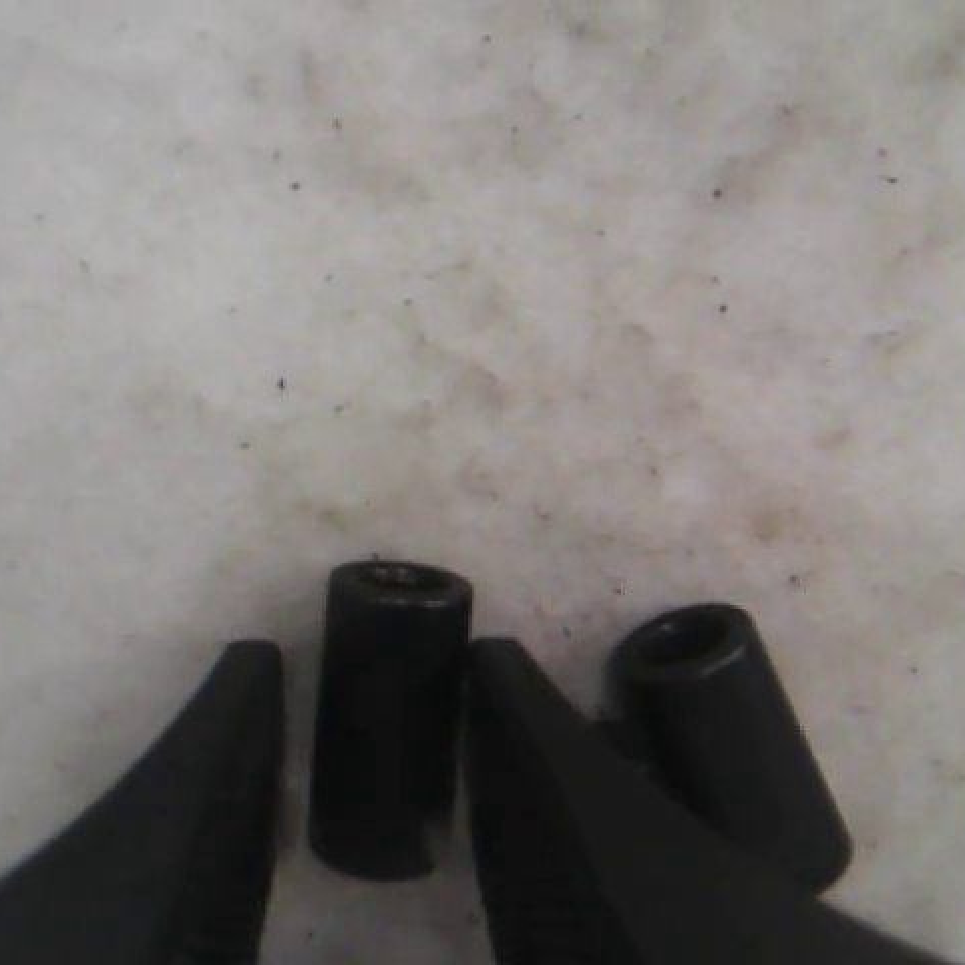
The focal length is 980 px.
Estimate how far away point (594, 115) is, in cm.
12.3
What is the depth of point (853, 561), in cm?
13.5
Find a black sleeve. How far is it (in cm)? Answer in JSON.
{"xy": [387, 764], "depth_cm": 10.9}
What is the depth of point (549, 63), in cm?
12.1
